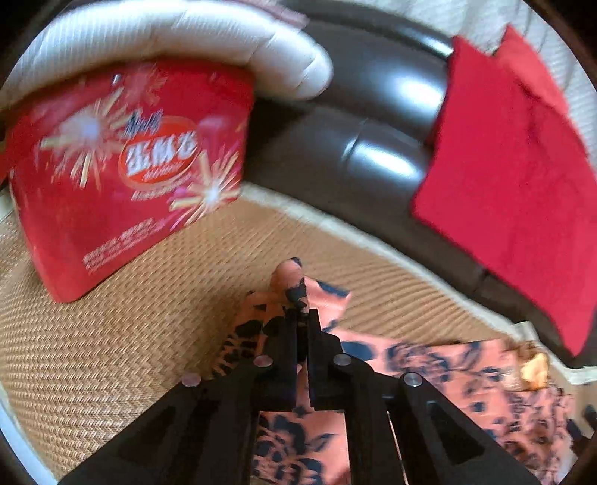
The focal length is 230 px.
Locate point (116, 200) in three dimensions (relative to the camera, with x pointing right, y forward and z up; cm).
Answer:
(-16.6, 15.9, 5.1)

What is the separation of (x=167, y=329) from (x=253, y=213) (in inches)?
7.76

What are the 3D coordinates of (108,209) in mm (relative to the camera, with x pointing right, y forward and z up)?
(-172, 155, 42)

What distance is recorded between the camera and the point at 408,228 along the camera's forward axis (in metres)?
0.334

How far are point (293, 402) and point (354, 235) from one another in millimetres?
301

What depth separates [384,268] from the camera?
297mm

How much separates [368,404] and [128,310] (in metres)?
0.211

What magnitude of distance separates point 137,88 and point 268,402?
0.227m

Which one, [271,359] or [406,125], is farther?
[406,125]

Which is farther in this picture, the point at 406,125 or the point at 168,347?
the point at 406,125

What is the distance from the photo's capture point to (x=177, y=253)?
23.0cm

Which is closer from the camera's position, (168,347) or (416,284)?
(168,347)

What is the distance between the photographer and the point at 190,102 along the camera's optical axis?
17.4cm

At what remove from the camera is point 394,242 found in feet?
1.138

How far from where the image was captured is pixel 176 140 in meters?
0.188

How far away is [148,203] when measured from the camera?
7.74 inches

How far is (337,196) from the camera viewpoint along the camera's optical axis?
0.350m
